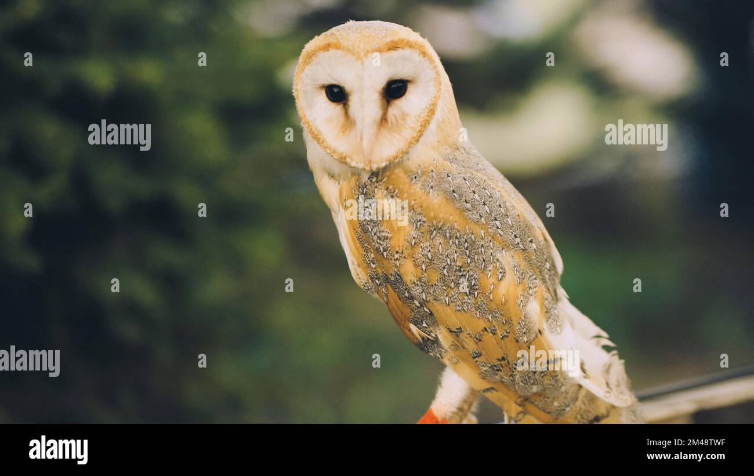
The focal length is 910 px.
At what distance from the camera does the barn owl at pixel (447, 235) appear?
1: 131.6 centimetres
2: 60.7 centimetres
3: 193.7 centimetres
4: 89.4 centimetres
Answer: 2
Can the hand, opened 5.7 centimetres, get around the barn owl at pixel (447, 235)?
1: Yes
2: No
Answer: 2
